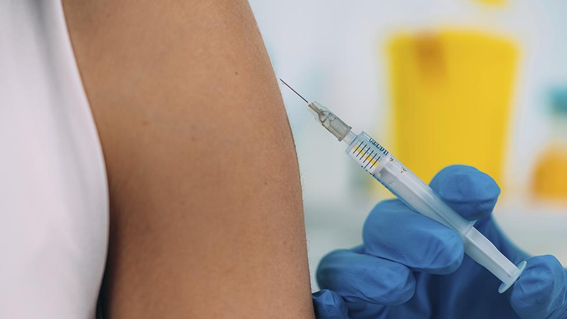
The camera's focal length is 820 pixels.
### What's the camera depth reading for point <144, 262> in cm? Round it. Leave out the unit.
26

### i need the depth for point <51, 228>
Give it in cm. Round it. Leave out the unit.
25

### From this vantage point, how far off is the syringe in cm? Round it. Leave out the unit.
30

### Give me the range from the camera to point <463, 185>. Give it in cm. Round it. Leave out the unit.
30

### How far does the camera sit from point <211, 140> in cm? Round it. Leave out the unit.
26

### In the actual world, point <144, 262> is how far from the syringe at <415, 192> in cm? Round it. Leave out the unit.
11

